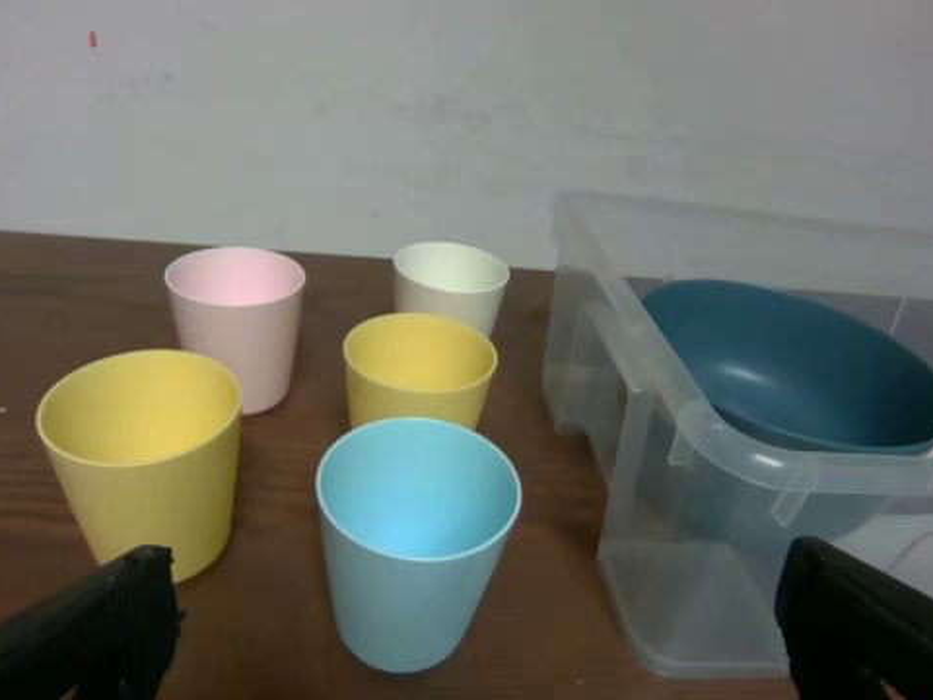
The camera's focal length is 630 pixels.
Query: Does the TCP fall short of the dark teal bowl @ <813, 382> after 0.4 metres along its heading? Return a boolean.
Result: false
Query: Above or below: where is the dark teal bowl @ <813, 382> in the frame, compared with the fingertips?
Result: above
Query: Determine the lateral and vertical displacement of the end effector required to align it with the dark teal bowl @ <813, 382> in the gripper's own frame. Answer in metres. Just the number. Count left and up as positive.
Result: -0.220, -0.120
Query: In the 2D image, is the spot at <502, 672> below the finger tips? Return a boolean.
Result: true
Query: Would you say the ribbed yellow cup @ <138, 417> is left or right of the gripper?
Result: left
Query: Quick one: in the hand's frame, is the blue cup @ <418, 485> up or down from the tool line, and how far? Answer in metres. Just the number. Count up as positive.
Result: -0.102
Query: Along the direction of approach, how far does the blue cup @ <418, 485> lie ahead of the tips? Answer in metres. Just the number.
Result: 0.151
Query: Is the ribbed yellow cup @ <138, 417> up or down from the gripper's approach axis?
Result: down
